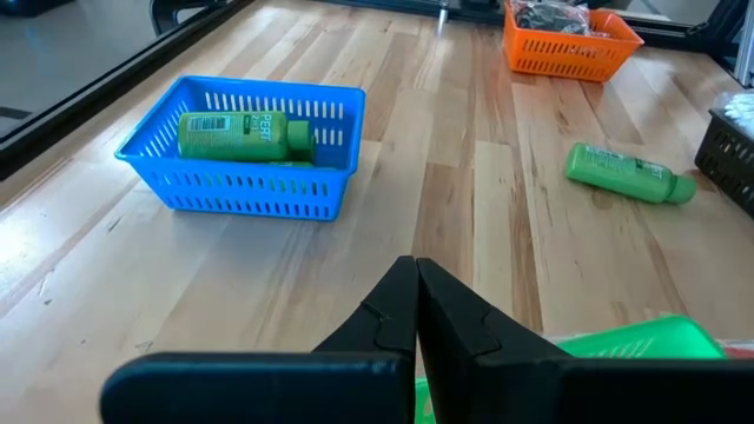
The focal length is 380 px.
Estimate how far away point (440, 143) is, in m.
0.375
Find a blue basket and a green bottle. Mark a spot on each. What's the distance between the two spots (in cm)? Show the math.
Blue basket: pixel (207, 186), depth ≈ 26.2 cm
Green bottle: pixel (597, 166), depth ≈ 32.7 cm
Gap across the image ≈ 30.7 cm
Depth gap = 32.7 − 26.2 = 6.5 cm
Distance = √(gap across the image² + depth gap²) = √(30.7² + 6.5²) = 31.4 cm
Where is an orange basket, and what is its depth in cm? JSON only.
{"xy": [543, 52], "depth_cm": 46.9}
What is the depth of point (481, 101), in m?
0.438
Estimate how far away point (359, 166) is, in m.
0.341
